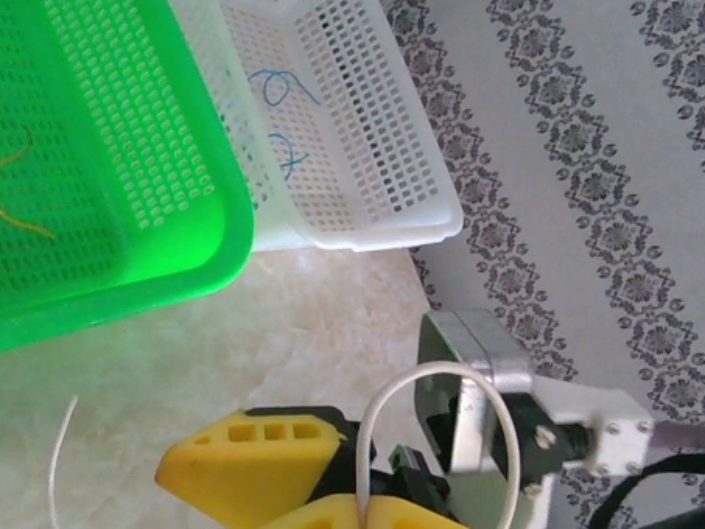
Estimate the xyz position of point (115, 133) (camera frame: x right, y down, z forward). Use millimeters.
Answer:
(-166, -92, 436)

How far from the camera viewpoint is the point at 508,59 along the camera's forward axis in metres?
0.724

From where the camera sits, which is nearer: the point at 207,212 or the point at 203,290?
the point at 203,290

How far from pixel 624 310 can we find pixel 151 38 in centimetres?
53.3

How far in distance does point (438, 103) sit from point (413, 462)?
0.620 meters

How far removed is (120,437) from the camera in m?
0.378

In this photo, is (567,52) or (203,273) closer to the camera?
(203,273)

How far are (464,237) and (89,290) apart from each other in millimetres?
486

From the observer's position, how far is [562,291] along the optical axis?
2.294ft

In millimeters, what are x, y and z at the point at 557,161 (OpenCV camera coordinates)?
(232, -116, 696)

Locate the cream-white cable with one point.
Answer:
(444, 371)

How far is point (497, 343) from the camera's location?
0.595 ft

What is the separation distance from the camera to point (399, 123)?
2.121ft

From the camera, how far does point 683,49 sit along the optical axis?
0.613 meters

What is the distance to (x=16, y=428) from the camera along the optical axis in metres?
0.336

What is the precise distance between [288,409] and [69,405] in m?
0.197

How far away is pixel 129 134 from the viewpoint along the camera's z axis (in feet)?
1.414
